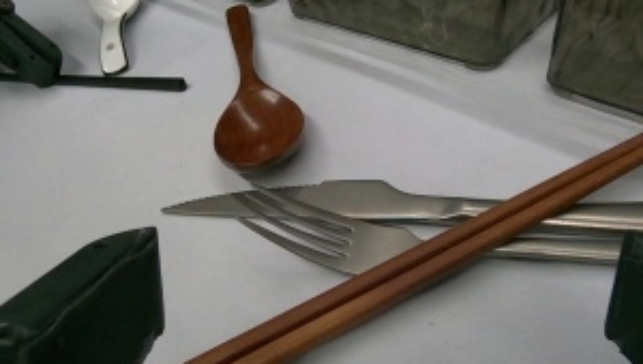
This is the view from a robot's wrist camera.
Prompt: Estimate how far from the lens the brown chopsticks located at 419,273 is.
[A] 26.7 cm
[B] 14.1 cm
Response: B

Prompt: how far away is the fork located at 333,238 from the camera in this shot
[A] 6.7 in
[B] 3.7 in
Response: A

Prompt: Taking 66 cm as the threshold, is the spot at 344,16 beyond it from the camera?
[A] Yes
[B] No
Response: B

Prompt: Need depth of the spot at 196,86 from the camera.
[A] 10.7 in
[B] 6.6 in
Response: A

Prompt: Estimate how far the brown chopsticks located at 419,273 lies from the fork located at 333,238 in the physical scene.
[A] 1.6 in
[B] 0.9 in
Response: A

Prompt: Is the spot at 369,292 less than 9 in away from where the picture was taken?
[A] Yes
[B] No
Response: A

